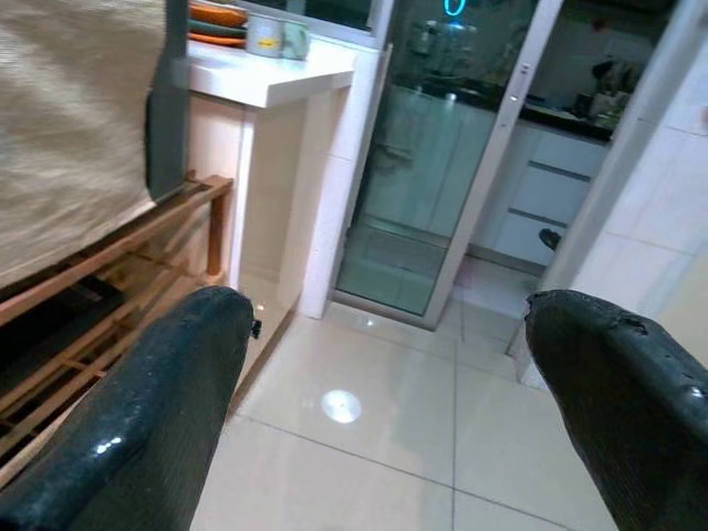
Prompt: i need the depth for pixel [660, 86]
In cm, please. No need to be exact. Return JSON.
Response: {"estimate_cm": 107}

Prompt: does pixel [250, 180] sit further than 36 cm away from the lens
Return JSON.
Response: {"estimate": true}

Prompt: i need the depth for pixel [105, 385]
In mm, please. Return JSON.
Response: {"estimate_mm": 62}

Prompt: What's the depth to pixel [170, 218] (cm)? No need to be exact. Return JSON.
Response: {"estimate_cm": 59}

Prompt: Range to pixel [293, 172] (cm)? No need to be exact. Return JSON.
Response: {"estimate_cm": 94}

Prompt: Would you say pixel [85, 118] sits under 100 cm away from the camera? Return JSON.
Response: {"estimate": true}

